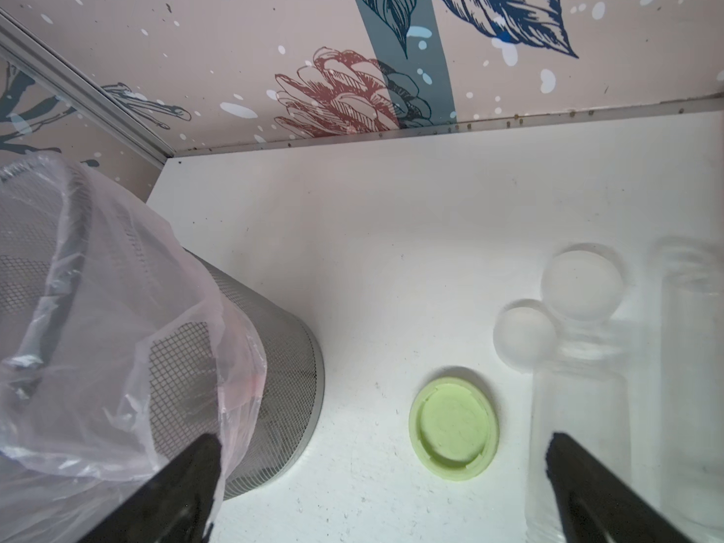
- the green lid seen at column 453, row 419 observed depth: 30.8 centimeters
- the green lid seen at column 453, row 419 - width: 7.8 centimeters
